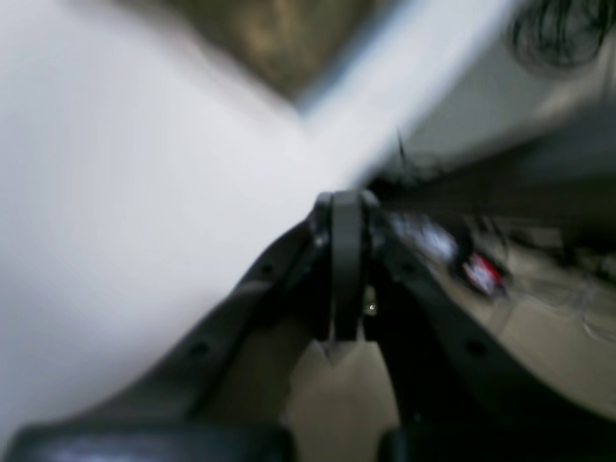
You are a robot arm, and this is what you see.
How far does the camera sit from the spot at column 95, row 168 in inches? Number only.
8.0
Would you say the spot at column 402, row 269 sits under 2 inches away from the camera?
no
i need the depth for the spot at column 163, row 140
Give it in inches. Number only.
7.9
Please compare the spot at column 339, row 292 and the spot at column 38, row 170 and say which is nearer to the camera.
spot at column 339, row 292
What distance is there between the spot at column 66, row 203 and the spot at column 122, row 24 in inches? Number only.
4.0
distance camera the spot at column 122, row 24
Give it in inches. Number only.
7.7
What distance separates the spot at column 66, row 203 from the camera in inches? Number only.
8.1
